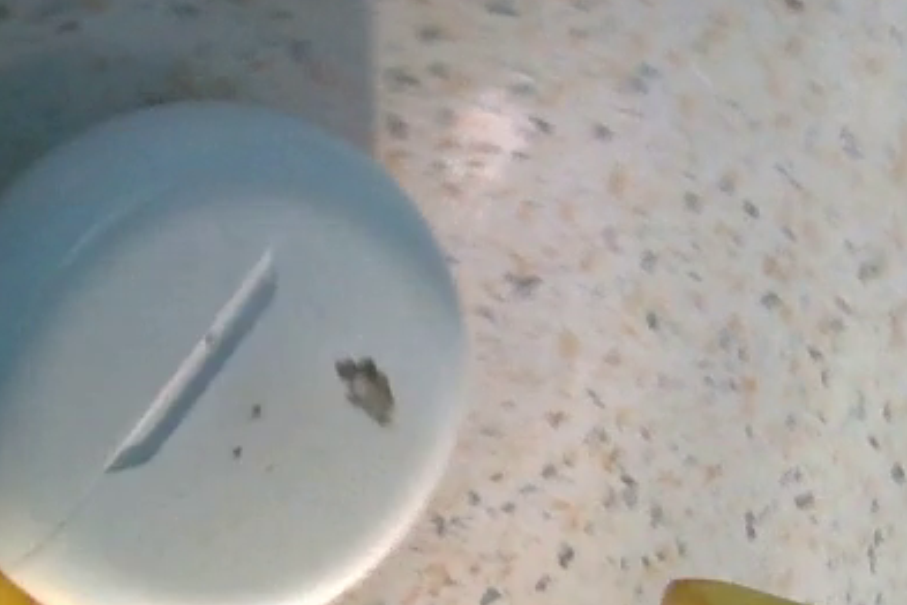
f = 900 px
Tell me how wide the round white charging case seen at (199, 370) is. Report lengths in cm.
4.7 centimeters
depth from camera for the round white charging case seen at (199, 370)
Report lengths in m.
0.074 meters
